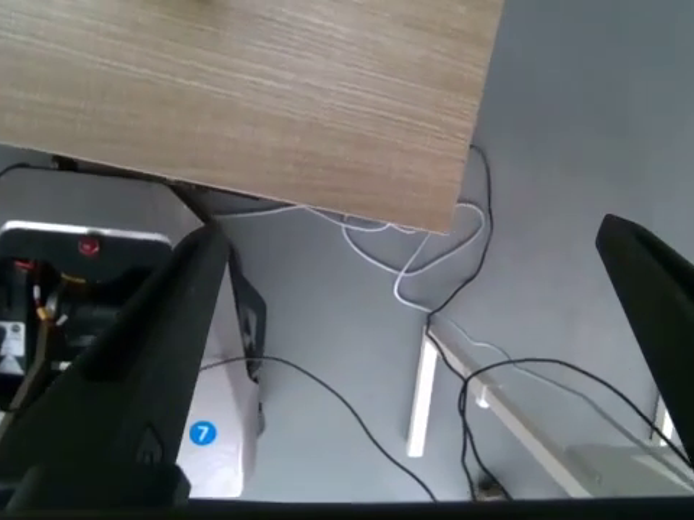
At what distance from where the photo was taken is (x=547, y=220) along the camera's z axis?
1199 millimetres

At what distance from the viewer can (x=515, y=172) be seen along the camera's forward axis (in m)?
1.17

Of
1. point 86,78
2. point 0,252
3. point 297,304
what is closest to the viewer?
point 86,78

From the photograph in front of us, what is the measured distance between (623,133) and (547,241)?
1.155 ft

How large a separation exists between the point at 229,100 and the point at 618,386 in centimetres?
134.8

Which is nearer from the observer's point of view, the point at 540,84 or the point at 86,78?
the point at 86,78

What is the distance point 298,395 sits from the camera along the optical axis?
116.6 centimetres

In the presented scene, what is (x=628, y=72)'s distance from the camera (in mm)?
1182

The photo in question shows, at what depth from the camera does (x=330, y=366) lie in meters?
1.17

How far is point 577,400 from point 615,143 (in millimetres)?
702

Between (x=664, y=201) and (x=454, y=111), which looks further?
(x=664, y=201)

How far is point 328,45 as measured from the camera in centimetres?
34.6

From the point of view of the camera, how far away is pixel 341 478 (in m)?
1.21

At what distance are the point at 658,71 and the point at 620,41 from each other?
136 millimetres

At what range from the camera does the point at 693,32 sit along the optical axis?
1.19 meters

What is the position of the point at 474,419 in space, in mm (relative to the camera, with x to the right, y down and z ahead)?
(343, 426, 1245)

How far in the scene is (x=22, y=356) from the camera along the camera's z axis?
0.85m

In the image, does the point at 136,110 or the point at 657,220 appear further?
the point at 657,220

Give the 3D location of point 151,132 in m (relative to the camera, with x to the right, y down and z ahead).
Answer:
(-0.135, -0.089, 0.337)

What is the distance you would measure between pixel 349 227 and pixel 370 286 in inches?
6.07

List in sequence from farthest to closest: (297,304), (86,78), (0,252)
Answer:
(297,304)
(0,252)
(86,78)

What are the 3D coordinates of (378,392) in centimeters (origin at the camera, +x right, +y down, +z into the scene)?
(8.1, 33.4, 119.3)

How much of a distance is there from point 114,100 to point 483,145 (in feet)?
3.20
